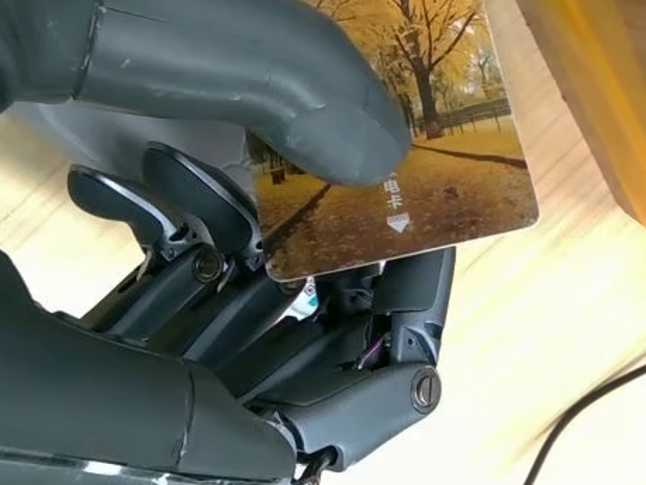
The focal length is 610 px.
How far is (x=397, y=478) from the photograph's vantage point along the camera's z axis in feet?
1.164

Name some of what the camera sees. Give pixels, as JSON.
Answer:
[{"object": "card", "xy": [411, 112]}]

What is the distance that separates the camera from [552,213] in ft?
1.006

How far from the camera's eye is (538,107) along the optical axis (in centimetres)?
28.1

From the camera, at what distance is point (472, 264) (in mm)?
309
